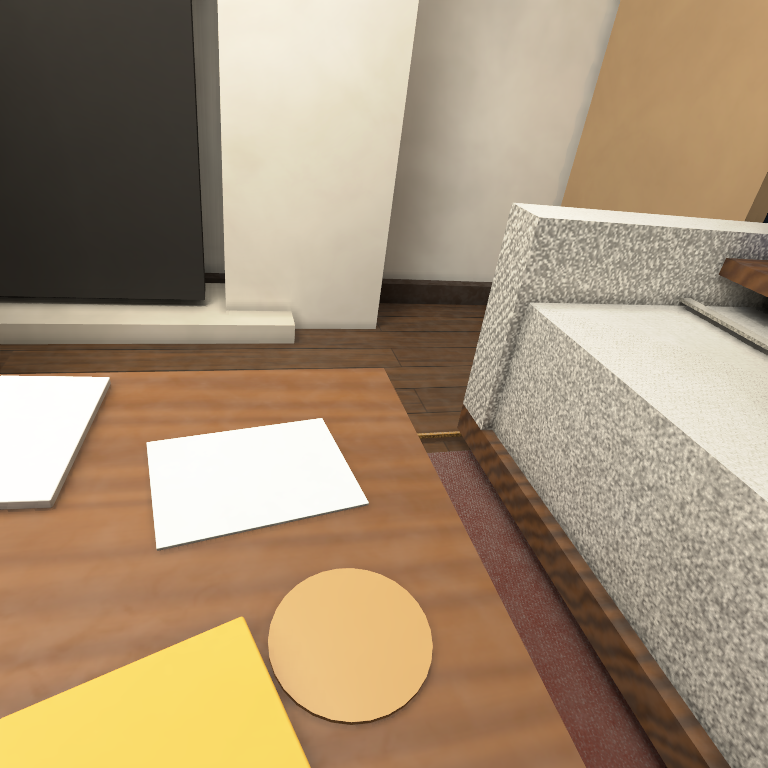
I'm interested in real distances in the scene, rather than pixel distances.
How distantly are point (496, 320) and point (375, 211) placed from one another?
0.807 metres

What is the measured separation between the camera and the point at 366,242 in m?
1.871

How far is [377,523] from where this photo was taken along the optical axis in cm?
57.0

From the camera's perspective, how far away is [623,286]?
1183mm

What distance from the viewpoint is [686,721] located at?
0.744 meters

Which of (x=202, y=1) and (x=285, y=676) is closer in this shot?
(x=285, y=676)

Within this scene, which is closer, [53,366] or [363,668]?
[363,668]

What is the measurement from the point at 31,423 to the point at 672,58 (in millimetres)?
2086

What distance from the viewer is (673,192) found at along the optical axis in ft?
5.721

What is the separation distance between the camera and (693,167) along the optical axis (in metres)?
1.667

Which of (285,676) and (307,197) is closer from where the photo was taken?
(285,676)

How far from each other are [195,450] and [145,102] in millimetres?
1329

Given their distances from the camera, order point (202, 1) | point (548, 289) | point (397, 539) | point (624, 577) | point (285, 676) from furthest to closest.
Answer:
point (202, 1)
point (548, 289)
point (624, 577)
point (397, 539)
point (285, 676)

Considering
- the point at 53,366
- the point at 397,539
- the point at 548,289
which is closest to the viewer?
the point at 397,539

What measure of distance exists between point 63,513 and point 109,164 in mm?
1391

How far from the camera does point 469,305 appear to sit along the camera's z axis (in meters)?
2.412

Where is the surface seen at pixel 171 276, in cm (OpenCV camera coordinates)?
(-71.8, -36.3, 178.1)

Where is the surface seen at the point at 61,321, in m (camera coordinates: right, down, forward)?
(-1.009, -0.196, 1.649)

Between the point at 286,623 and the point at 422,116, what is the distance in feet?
6.645

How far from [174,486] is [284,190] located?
1.359 m

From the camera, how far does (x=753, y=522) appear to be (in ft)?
2.165

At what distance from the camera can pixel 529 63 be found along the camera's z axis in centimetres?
203.5

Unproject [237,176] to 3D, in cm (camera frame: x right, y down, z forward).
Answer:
(-45.9, -65.1, 165.3)
